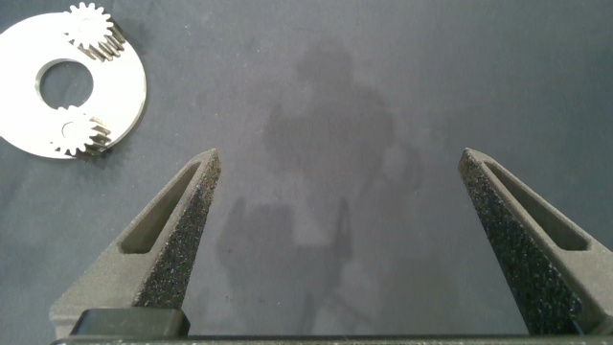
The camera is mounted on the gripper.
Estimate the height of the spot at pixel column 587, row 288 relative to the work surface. 25.6 cm.
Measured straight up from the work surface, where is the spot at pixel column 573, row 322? 25.3 cm.
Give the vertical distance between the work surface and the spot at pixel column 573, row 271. 25.2 cm.
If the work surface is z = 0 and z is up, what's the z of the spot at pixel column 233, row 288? 0.0 cm.
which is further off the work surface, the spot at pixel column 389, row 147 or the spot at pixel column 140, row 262 The spot at pixel column 140, row 262.
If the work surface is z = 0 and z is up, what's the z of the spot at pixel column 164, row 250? 23.1 cm.
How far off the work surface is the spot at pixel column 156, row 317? 24.6 cm.
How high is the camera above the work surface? 31.5 cm.
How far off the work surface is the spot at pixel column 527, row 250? 23.9 cm.
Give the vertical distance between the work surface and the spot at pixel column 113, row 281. 23.8 cm.
